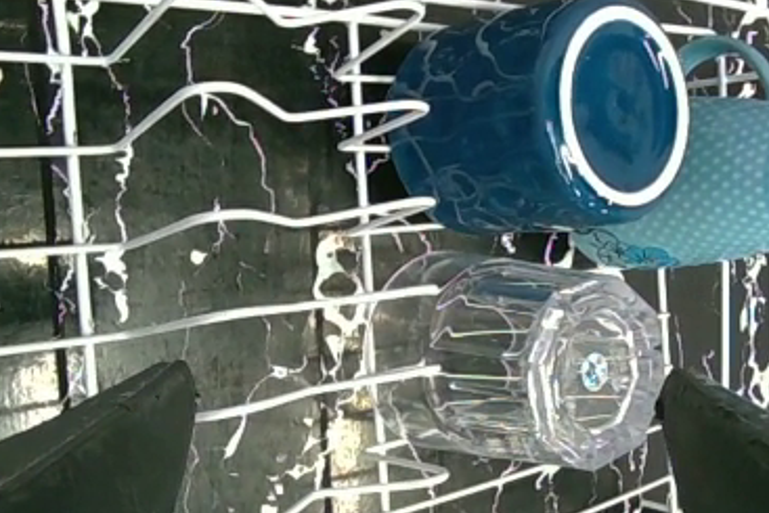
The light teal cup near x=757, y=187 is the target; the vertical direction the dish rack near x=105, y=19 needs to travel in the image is down.
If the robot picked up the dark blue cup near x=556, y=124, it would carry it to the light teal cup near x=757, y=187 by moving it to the right in the frame.
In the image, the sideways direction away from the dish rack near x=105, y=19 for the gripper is right.
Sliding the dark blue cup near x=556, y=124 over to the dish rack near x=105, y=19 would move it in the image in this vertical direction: up.
